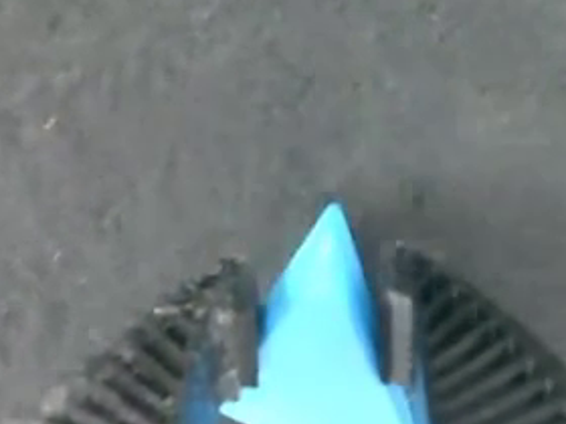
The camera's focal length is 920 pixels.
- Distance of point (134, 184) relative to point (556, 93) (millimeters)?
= 62
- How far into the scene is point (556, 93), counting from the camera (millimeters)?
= 129
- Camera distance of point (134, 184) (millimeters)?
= 135
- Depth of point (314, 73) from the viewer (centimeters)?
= 12.8
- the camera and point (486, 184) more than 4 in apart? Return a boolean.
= true
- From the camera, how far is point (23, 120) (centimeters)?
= 13.1
